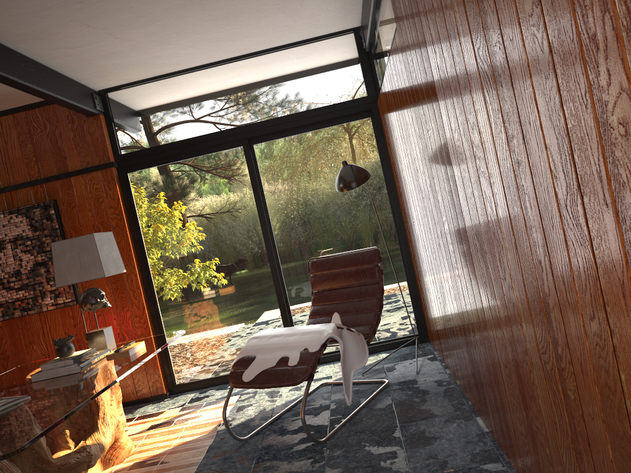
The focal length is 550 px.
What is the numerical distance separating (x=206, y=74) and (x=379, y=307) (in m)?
2.35

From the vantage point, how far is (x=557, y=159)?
1084 millimetres

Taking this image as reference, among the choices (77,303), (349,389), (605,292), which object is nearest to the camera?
(605,292)

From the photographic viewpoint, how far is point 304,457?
2.73 m

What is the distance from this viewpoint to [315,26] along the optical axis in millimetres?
4117

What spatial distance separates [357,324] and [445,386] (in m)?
0.68

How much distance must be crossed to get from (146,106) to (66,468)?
285cm

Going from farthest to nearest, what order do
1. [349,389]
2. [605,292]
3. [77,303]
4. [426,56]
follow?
[77,303], [349,389], [426,56], [605,292]

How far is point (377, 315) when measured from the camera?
3.58 meters

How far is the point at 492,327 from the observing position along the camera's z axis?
2.00m

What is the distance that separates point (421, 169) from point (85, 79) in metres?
2.77

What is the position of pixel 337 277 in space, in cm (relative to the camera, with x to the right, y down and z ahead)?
(16, 29, 387)

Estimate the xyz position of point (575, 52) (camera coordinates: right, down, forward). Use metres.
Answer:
(0.44, -0.31, 0.92)

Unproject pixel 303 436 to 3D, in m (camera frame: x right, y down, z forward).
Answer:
(-0.07, 1.10, 3.00)

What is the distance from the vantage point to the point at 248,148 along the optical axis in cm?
443

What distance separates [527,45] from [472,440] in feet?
6.40

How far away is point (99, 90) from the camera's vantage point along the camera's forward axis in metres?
4.46

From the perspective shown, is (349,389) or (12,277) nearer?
(349,389)

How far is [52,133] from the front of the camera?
443 cm

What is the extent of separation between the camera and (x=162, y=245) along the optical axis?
14.8 feet

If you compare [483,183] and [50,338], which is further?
[50,338]

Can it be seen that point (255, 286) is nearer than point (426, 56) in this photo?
No

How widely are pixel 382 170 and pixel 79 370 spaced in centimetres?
266
